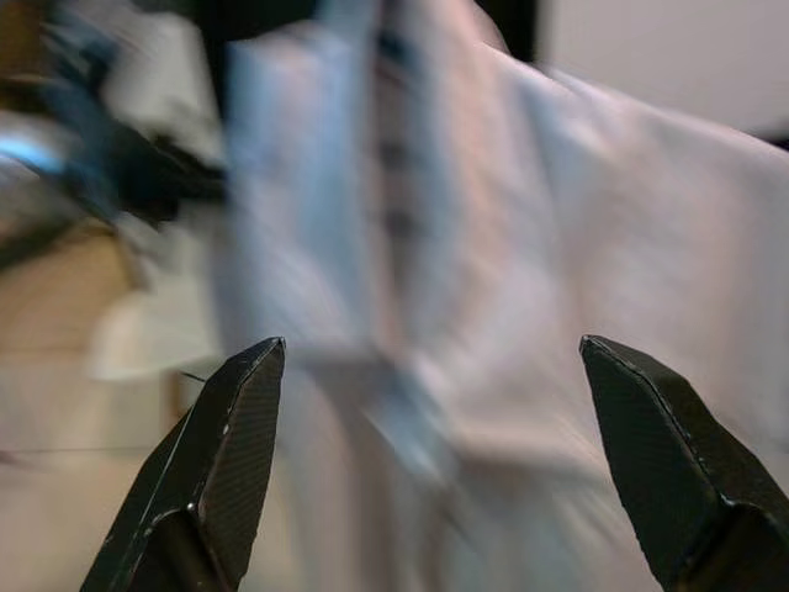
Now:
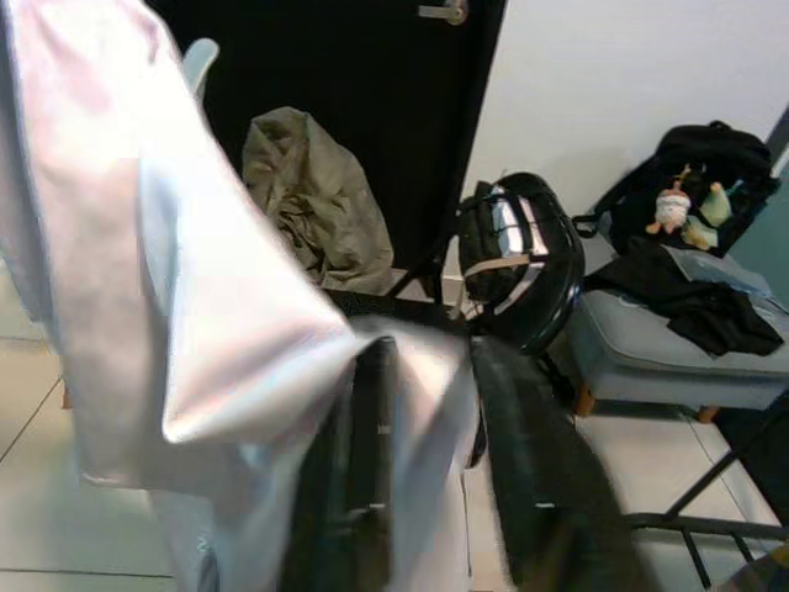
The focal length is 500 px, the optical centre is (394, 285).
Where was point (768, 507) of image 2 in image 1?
out of view
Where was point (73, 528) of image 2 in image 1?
out of view
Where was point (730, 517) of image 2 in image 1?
out of view
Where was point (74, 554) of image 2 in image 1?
out of view
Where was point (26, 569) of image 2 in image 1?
out of view
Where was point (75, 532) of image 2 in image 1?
out of view
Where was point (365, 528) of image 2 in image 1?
on the gripper
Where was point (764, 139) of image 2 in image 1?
out of view
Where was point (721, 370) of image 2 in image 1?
out of view
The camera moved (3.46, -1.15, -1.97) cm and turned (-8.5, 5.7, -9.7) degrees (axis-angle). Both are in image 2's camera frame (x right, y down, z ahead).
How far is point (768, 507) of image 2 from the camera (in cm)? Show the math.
In image 1: out of view, so can't triangulate
Depth ≈ 105.0 cm
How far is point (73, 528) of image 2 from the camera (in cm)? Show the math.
In image 1: out of view, so can't triangulate
Depth ≈ 89.7 cm
